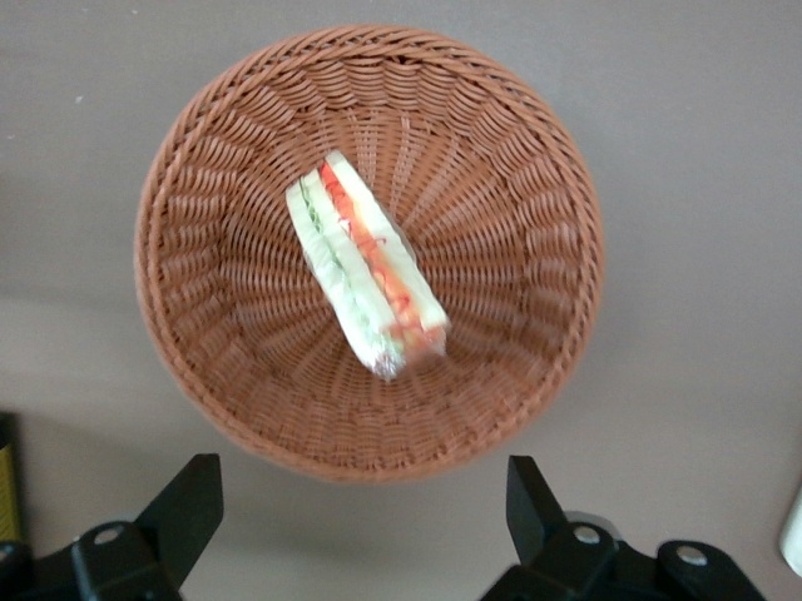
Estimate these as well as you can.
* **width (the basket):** 28.8 centimetres.
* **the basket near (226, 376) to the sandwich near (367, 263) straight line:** 15.1 centimetres.
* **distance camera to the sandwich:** 26.2 centimetres.
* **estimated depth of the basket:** 34.1 centimetres.
